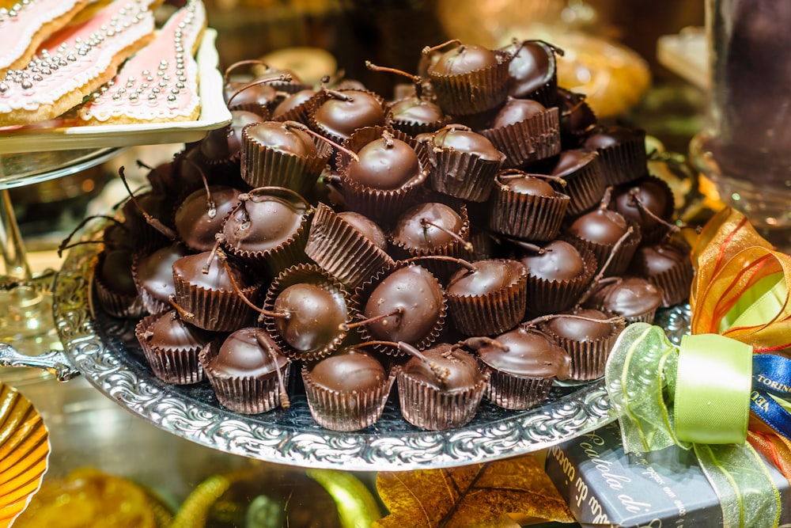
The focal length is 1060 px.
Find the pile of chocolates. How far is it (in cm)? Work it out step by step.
Pixel: (398, 245)
Endpoints: (94, 278), (668, 211)
Size in the image = √((668 - 94)² + (278 - 211)²) = 578 px
Real size ≈ 22.6 cm
Depth = focal length · real size / size in the image = 1060 · 22.6 / 578 = 41.4 cm
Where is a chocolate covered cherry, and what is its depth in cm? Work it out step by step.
Pixel: (405, 307)
Endpoints: (367, 332), (439, 284)
Size in the image = √((439 - 367)² + (332 - 284)²) = 87 px
Real size ≈ 3.2 cm
Depth = focal length · real size / size in the image = 1060 · 3.2 / 87 = 39.0 cm
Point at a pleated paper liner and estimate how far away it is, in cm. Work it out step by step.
Pixel: (379, 196)
Endpoints: (372, 127), (385, 225)
Size in the image = √((385 - 372)² + (225 - 127)²) = 99 px
Real size ≈ 3.9 cm
Depth = focal length · real size / size in the image = 1060 · 3.9 / 99 = 41.8 cm
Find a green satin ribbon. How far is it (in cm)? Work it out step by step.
Pixel: (713, 389)
Endpoints: (711, 443), (714, 334)
Size in the image = √((714 - 711)² + (443 - 334)²) = 109 px
Real size ≈ 4.0 cm
Depth = focal length · real size / size in the image = 1060 · 4.0 / 109 = 38.9 cm
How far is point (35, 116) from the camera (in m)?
0.39
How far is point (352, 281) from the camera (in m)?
0.40
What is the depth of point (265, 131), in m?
0.41
